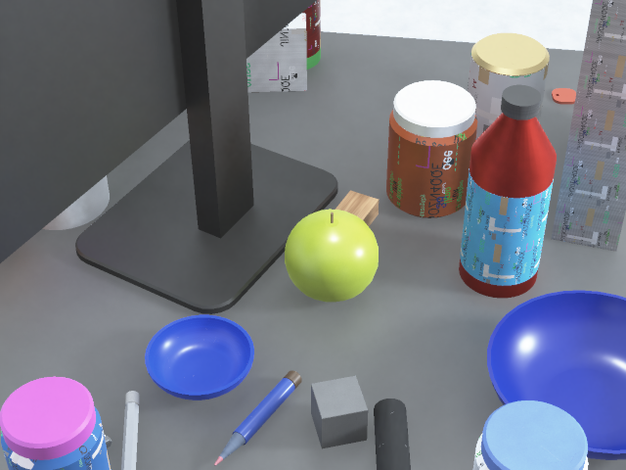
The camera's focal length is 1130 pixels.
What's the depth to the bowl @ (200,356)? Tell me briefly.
It's roughly 920 millimetres from the lens.
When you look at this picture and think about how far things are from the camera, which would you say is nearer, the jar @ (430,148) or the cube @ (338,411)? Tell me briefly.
The cube is closer.
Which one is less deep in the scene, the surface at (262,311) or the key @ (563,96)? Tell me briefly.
Pretty sure it's the surface at (262,311).
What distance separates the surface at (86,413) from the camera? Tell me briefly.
About 684 millimetres.
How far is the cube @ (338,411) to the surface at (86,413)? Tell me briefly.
The distance is about 218 millimetres.
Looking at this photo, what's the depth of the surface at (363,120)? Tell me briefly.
Estimated at 1178 millimetres.
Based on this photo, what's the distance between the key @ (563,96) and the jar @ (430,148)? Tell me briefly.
That's roughly 273 millimetres.
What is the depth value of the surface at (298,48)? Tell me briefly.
It's about 1185 millimetres away.
